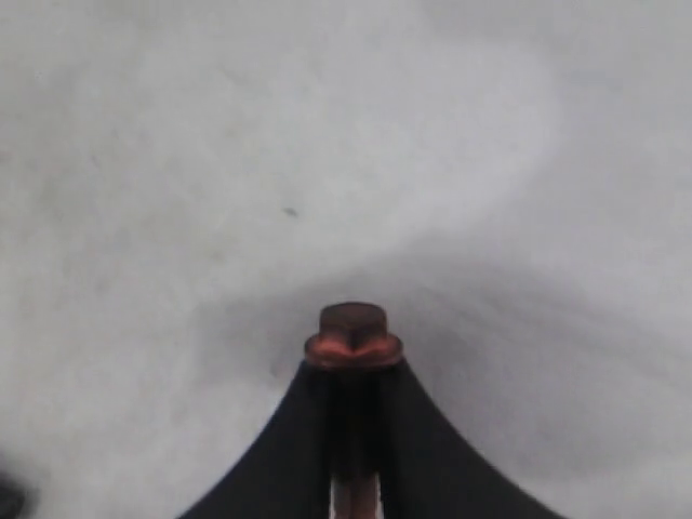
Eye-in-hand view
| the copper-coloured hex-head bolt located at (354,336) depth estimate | 10 centimeters |
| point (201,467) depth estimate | 16 centimeters |
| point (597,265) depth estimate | 15 centimeters |
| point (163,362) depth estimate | 16 centimeters |
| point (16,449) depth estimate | 17 centimeters |
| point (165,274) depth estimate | 15 centimeters |
